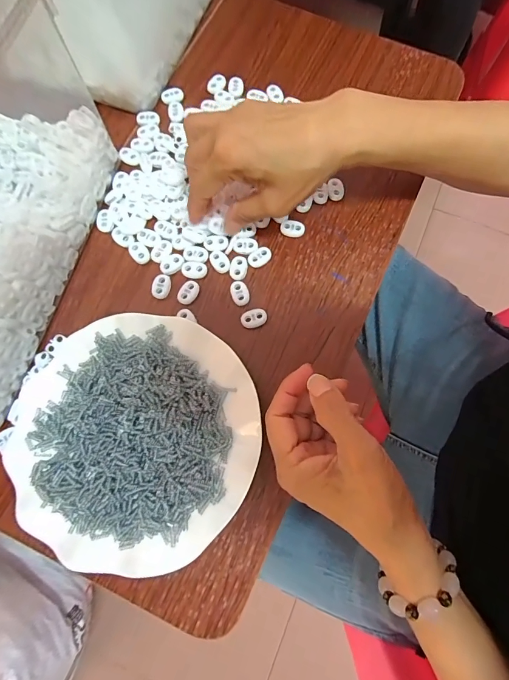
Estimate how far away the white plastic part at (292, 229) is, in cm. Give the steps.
Edge pixels: (279, 228), (305, 228)
Physical size ≈ 2.4 cm
Apparent size = 305 − 279 = 26 px
Focal length ≈ 360 px
Depth = focal length × physical size / apparent size = 360 × 2.4 / 26 = 33.2 cm
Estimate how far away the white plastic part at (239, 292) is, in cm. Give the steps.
Edge pixels: (240, 281), (240, 306)
Physical size ≈ 2.3 cm
Apparent size = 306 − 281 = 25 px
Depth = focal length × physical size / apparent size = 360 × 2.3 / 25 = 33.1 cm
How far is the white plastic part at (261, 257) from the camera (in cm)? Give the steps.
Edge pixels: (248, 264), (270, 250)
Physical size ≈ 2.4 cm
Apparent size = √((270 − 248)² + (264 − 250)²) = 26 px
Depth = focal length × physical size / apparent size = 360 × 2.4 / 26 = 33.2 cm
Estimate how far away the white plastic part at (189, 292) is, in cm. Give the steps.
Edge pixels: (195, 281), (182, 304)
Physical size ≈ 2.4 cm
Apparent size = √((195 − 182)² + (304 − 281)²) = 26 px
Depth = focal length × physical size / apparent size = 360 × 2.4 / 26 = 33.2 cm
